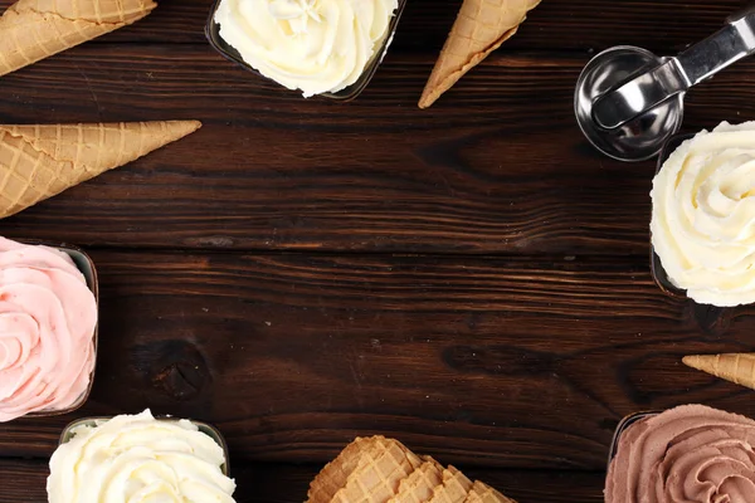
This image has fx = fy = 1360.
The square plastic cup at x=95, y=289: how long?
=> Roughly 7.2 cm.
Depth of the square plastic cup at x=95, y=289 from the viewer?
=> 59.4 cm from the camera.
